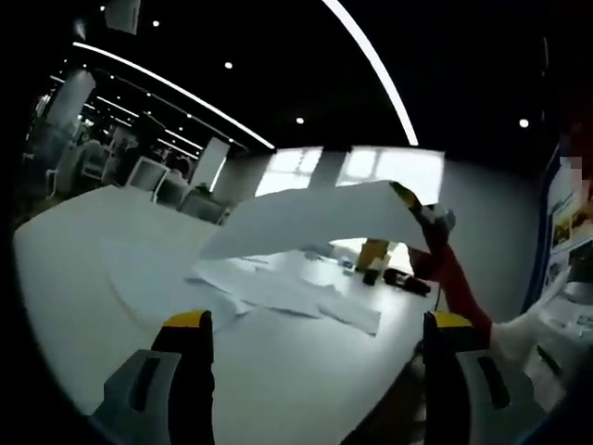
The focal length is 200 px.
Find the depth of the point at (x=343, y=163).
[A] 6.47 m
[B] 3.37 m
[B] 3.37 m
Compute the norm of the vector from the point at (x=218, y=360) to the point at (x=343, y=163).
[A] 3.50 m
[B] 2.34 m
[A] 3.50 m
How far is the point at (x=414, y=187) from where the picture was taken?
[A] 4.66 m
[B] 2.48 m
[B] 2.48 m
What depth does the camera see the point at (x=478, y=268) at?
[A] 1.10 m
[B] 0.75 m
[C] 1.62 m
[C] 1.62 m
